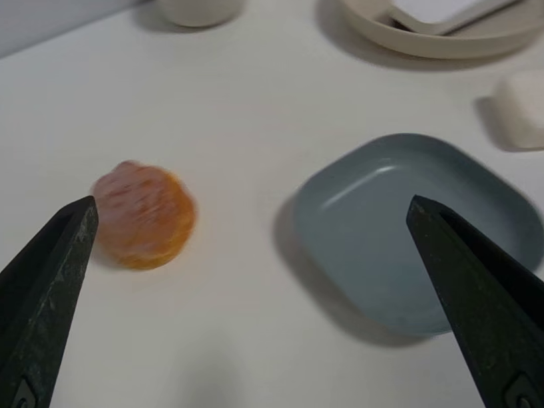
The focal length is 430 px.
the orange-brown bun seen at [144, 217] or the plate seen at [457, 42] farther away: the plate
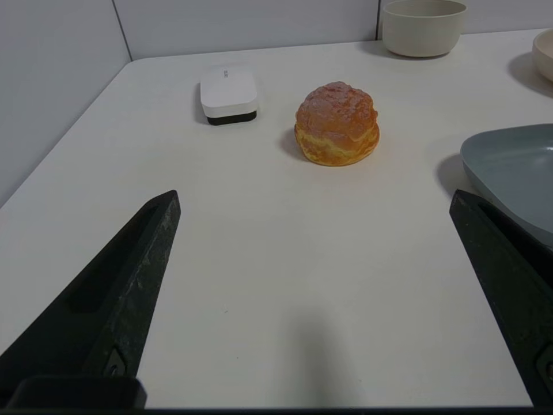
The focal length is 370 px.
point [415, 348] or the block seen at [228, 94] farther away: the block seen at [228, 94]
